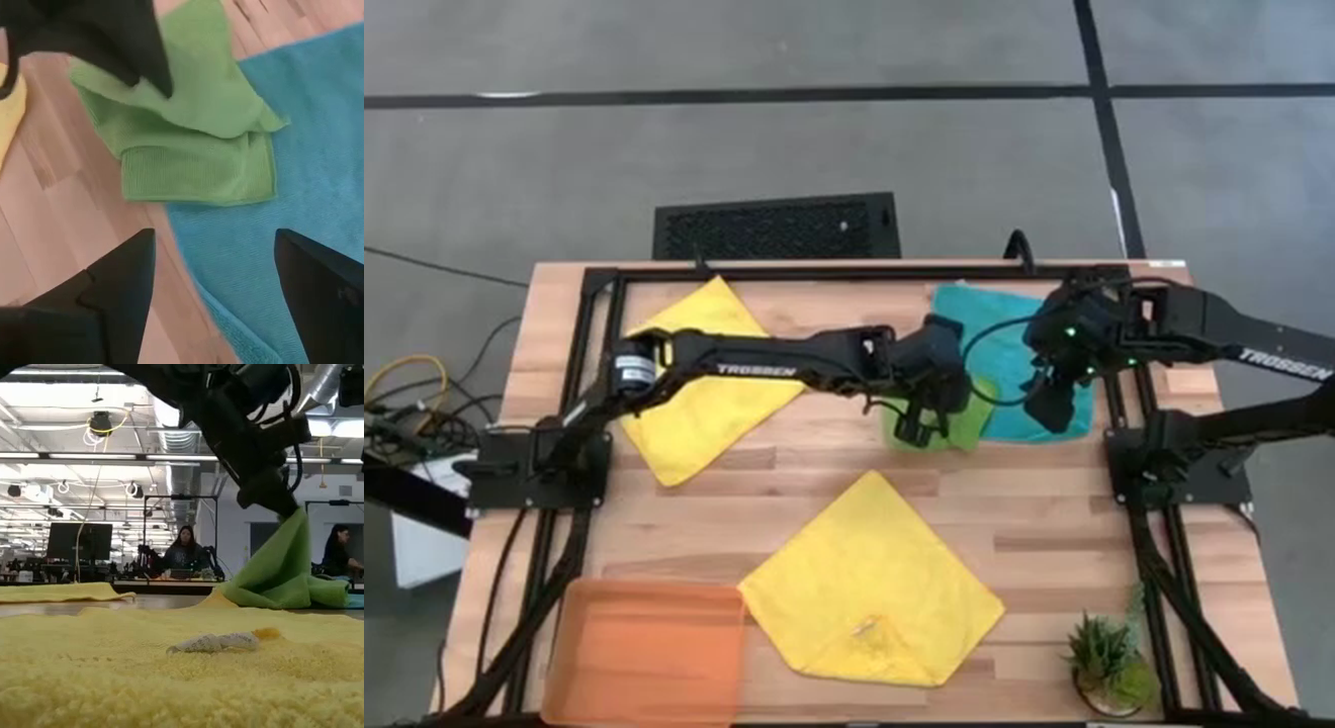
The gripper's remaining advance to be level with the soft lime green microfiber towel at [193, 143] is 18 cm.
